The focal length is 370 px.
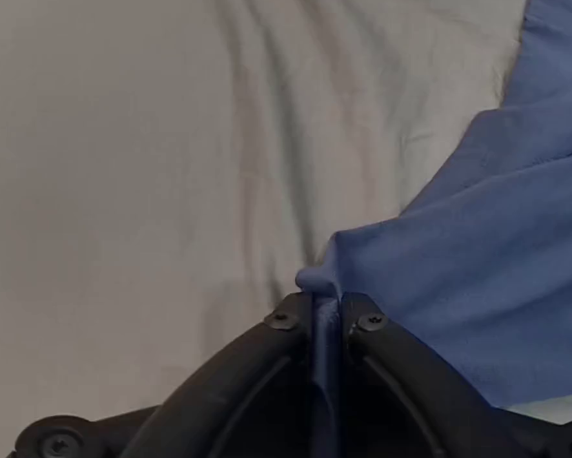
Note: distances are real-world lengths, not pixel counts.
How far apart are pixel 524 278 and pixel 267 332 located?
0.334 feet

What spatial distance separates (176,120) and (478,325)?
0.515 feet

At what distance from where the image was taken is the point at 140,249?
14.2 centimetres

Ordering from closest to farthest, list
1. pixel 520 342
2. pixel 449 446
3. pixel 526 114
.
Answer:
pixel 449 446 → pixel 520 342 → pixel 526 114

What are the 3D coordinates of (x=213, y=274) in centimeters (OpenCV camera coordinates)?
(-2.7, 1.7, 13.7)

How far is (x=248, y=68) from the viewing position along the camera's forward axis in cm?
18.0

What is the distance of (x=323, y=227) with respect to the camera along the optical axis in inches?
5.54

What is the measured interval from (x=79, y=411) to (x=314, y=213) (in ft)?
0.402

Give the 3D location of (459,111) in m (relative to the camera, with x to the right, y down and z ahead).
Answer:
(0.088, -0.057, 0.165)

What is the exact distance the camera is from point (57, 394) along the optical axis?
0.400ft

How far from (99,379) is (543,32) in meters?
0.343

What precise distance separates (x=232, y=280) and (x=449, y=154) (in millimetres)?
108

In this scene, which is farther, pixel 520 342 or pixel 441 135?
pixel 441 135

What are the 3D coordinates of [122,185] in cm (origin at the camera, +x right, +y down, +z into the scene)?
(-7.2, -1.6, 15.1)

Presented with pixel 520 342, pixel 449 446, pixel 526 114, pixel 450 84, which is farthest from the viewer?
pixel 450 84

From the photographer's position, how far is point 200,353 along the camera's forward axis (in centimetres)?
12.9

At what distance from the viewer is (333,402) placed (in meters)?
0.092

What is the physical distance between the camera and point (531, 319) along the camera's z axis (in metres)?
0.122

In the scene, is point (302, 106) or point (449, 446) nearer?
point (449, 446)

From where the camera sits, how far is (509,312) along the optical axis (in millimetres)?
123

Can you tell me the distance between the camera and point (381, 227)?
0.442 ft

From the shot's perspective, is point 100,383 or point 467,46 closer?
point 100,383
